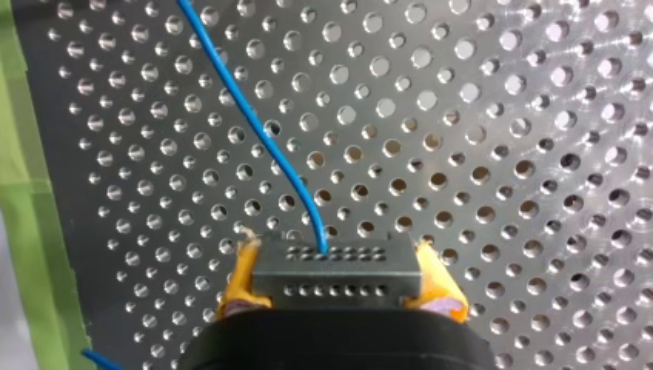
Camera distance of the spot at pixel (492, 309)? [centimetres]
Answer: 24.2 centimeters
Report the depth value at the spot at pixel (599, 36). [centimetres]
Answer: 20.5 centimeters
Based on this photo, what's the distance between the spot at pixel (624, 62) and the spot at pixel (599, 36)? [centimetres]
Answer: 1.6 centimeters
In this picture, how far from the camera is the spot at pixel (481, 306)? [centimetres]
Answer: 24.6 centimeters
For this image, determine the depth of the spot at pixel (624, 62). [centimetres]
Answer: 20.6 centimeters
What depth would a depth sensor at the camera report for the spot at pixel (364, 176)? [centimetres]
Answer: 23.8 centimeters
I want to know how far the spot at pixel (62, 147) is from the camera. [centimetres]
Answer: 26.6 centimeters
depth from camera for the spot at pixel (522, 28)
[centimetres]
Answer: 21.0 centimeters
